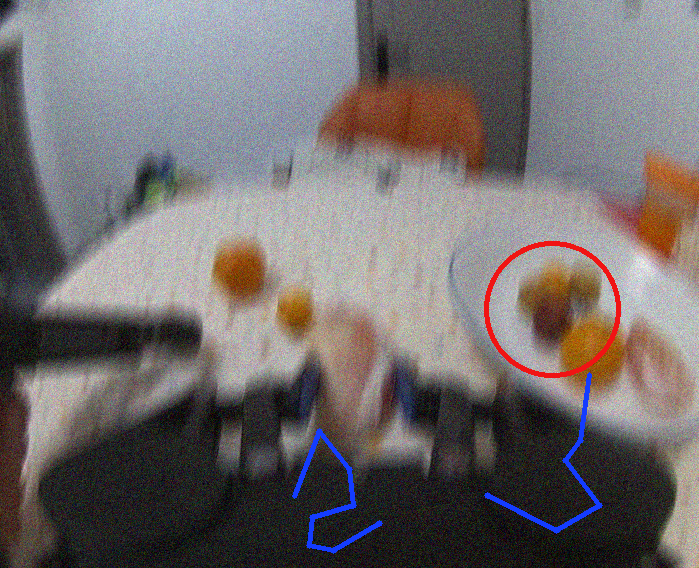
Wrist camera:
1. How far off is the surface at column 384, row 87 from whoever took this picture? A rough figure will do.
approximately 33 in
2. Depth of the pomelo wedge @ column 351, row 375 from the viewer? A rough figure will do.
approximately 5 in
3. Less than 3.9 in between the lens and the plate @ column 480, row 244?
nope
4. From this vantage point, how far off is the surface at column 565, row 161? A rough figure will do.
approximately 44 in
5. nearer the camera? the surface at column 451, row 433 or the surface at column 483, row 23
the surface at column 451, row 433
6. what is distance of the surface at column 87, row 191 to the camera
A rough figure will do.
approximately 65 in
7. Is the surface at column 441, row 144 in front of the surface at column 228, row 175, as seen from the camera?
yep
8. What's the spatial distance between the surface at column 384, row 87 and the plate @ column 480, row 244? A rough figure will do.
approximately 33 in
